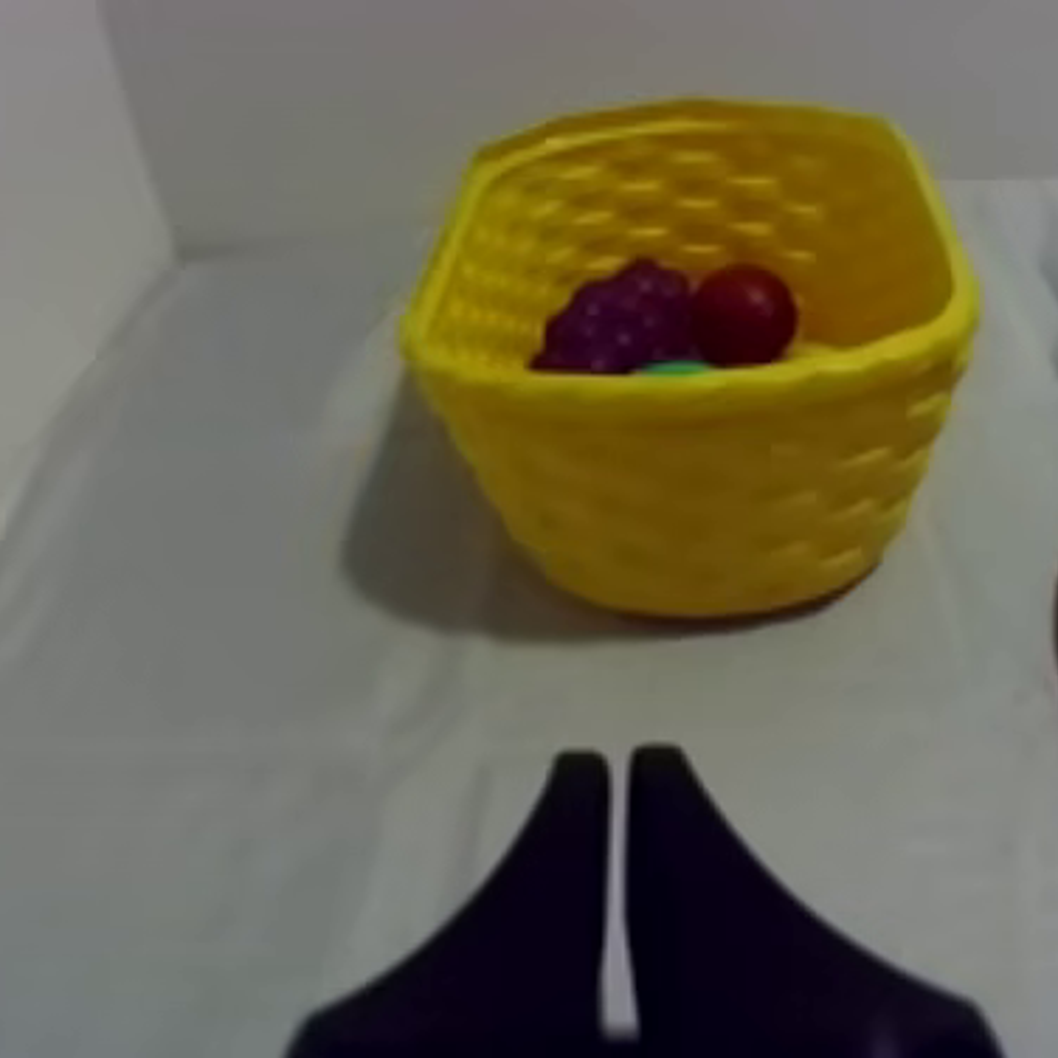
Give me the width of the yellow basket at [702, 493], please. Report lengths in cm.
18
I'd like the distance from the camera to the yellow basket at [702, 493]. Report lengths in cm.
35
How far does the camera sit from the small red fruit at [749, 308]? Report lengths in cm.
46
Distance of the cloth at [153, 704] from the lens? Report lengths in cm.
41
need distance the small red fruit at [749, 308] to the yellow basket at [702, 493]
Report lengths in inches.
6
